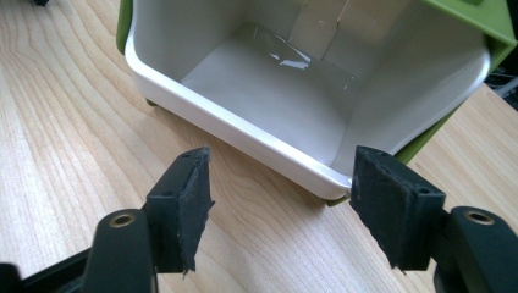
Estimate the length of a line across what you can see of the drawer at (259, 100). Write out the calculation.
Physical size ≈ 14.6 cm
Opposite edges: (149, 100), (464, 100)
Size in pixels = 464 - 149 = 315 px
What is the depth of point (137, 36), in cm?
13.1
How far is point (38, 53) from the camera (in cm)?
19.0
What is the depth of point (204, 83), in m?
0.208
